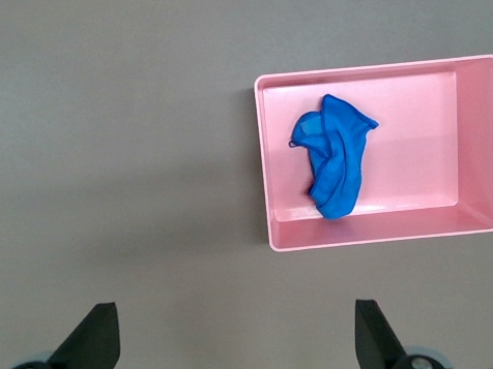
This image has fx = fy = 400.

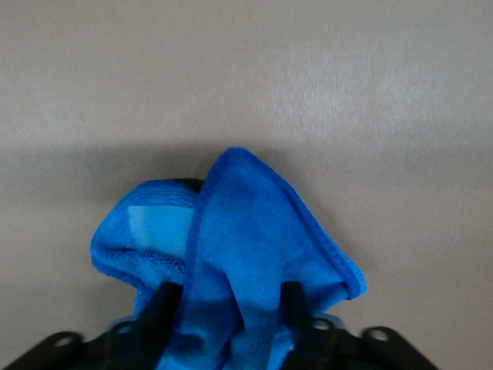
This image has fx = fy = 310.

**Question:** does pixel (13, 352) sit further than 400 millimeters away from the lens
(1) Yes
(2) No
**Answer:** 2

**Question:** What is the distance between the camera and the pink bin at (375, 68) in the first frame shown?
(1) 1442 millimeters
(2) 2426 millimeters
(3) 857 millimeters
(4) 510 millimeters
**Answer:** 4

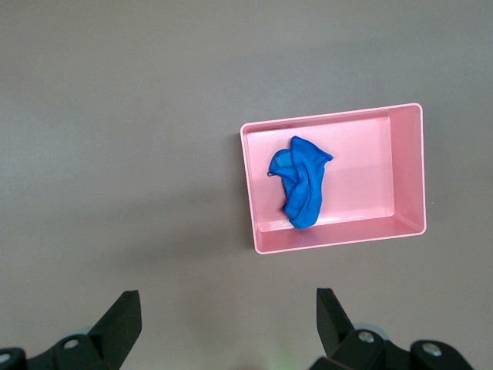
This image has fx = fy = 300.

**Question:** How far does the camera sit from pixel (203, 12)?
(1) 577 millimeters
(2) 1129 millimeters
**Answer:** 1

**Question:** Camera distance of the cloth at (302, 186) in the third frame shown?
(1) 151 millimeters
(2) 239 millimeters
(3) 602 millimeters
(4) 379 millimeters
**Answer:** 3

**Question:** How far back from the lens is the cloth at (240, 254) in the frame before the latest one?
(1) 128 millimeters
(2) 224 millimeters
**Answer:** 1

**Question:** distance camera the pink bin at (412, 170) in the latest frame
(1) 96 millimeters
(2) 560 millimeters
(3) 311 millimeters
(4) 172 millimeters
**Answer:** 2

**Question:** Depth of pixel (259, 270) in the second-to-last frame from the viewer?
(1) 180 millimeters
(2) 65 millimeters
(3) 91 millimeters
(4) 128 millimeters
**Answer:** 4

